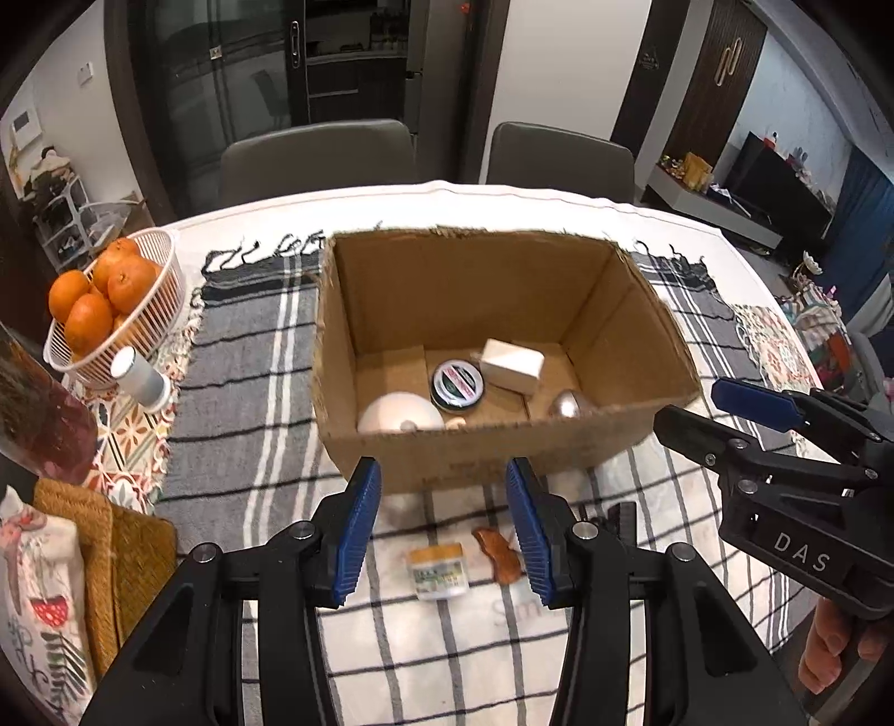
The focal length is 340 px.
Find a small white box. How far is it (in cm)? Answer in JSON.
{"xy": [510, 366], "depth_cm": 28.7}
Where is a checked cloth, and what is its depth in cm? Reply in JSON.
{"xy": [479, 656], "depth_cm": 20.8}
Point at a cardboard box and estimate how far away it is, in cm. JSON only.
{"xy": [408, 301], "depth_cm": 27.6}
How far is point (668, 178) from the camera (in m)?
1.844
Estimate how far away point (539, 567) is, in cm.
7.2
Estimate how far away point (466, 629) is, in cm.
22.0
